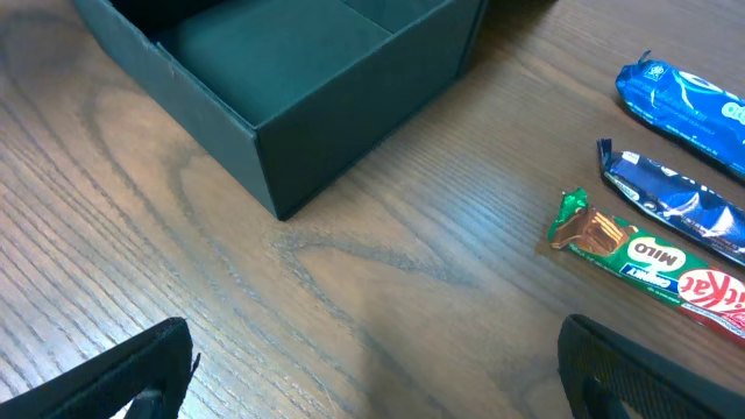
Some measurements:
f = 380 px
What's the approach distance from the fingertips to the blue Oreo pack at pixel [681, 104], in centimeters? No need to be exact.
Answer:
18
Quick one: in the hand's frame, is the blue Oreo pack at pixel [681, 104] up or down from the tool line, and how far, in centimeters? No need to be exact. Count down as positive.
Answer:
-3
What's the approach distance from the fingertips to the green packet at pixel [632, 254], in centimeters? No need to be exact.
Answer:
10
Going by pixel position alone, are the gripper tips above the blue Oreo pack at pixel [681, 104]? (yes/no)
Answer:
no
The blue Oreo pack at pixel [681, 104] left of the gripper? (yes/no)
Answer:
no
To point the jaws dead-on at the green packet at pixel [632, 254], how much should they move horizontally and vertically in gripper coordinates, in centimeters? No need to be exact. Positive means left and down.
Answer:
-14, 4
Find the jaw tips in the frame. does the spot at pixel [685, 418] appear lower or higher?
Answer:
lower
